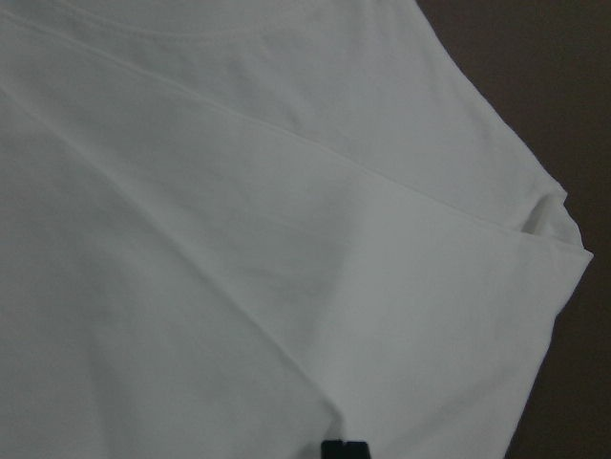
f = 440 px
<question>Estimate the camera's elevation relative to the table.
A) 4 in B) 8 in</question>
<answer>B</answer>
